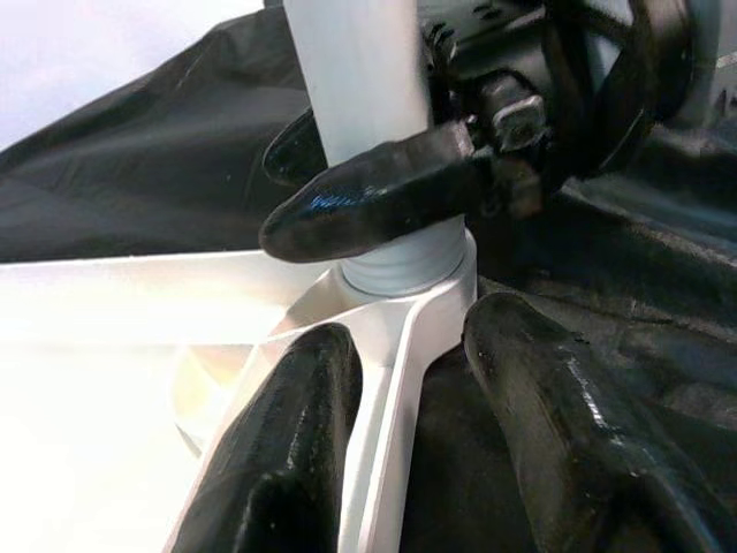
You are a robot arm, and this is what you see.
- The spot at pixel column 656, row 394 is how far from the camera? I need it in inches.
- About 5.8 inches.
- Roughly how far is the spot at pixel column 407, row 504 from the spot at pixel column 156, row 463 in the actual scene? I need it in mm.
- About 87 millimetres.
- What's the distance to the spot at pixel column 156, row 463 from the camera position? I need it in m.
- About 0.157 metres.
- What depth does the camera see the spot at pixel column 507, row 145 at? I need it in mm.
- About 120 millimetres.
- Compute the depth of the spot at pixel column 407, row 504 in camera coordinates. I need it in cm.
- About 13.1 centimetres.
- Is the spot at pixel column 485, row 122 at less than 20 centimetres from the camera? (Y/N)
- Y.
